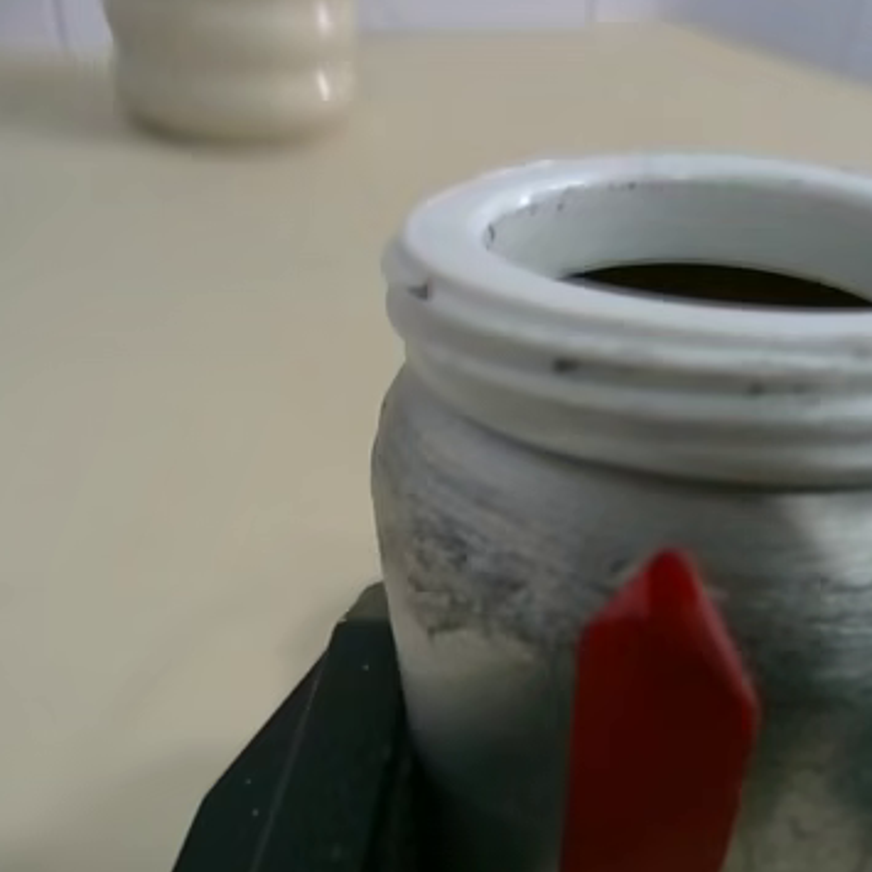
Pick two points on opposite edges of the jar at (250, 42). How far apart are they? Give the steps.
True size ≈ 9.8 cm
Endpoints: (116, 42), (352, 42)
Apparent size = 352 - 116 = 236 px
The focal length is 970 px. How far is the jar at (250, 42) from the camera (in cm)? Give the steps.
Depth = focal length * true size / apparent size = 970 * 9.8 / 236 = 40.3 cm
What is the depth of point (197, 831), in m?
0.062
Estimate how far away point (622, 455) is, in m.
0.054
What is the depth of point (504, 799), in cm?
6.2
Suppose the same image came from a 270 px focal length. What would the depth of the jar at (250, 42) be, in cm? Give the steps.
Depth = focal length * true size / apparent size = 270 * 9.8 / 236 = 11.2 cm
